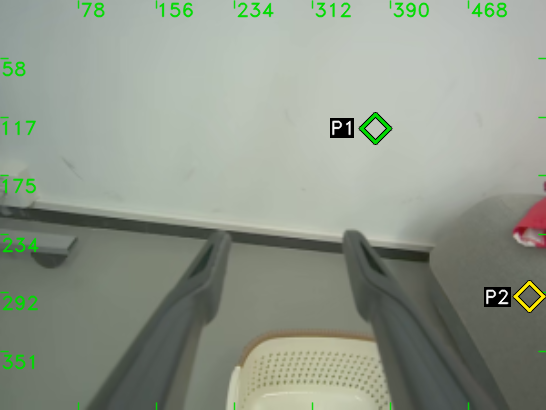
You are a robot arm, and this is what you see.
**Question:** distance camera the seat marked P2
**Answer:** 425mm

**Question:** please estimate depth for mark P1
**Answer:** 618mm

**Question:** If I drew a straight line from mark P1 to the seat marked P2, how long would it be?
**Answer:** 420mm

